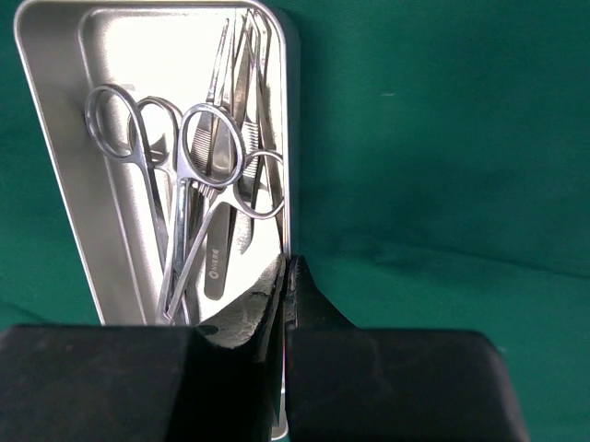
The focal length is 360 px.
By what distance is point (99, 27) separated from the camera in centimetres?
14.2

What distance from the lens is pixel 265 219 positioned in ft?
0.548

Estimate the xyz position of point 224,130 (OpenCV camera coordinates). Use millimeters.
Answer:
(-33, -38, 153)

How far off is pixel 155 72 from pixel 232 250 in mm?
87

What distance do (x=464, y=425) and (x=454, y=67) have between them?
0.127 m

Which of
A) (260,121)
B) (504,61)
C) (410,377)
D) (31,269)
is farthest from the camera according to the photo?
(31,269)

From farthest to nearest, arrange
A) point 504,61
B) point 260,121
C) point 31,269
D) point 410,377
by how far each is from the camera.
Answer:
point 31,269
point 260,121
point 504,61
point 410,377

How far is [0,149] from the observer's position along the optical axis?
0.549ft

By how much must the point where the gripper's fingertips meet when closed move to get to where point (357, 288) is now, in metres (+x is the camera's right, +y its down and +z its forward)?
(0.032, 0.015, 0.025)

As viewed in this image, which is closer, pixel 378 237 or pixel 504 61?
pixel 504 61

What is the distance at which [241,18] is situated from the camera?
133 millimetres

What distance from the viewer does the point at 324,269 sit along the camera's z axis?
0.565 ft

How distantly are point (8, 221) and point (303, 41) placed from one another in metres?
0.176

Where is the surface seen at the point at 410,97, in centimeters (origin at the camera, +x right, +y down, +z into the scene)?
(4.0, -4.5, 13.3)

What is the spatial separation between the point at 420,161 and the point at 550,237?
0.211ft

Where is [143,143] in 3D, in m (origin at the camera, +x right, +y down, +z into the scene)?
(-0.069, -0.033, 0.157)

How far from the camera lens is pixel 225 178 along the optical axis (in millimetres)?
162

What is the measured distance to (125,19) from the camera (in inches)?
5.49

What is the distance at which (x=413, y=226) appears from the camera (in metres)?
0.156

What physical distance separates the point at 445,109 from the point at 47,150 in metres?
0.173

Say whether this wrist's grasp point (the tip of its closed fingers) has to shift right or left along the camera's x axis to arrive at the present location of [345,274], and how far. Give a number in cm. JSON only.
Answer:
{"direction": "right", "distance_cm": 2.6}

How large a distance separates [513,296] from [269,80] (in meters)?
0.144

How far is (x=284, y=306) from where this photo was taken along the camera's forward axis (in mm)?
99

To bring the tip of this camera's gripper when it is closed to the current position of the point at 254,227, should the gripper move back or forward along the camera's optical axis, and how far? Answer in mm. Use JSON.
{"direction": "forward", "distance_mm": 24}

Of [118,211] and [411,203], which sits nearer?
[411,203]

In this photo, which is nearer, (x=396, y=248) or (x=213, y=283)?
(x=396, y=248)

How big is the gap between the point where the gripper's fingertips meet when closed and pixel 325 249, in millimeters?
24
